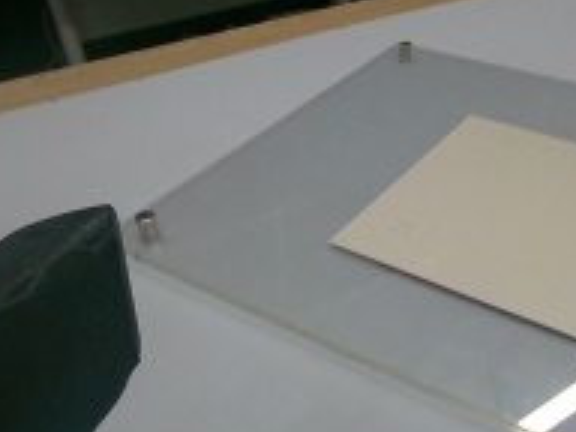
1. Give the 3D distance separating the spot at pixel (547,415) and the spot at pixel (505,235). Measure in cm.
roughly 9.5 centimetres
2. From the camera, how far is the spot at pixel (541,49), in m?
roughly 0.433 metres
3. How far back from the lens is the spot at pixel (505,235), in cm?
roughly 26.8 centimetres
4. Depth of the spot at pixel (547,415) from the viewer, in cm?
roughly 19.2 centimetres
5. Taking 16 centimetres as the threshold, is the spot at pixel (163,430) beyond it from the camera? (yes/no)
yes
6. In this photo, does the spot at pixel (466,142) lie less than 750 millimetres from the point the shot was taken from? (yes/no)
yes
